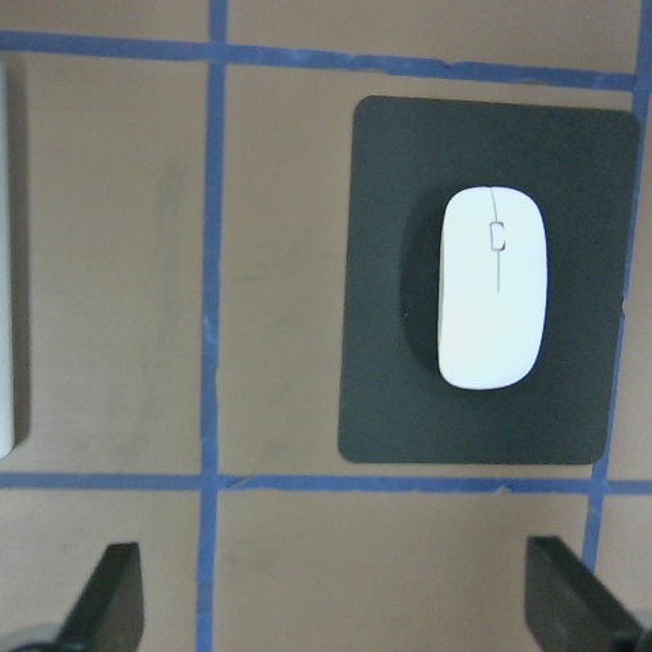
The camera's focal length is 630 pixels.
Work out how far the gripper fingertips are from the mouse at 493,285.
A. 0.218 m
B. 0.128 m
A

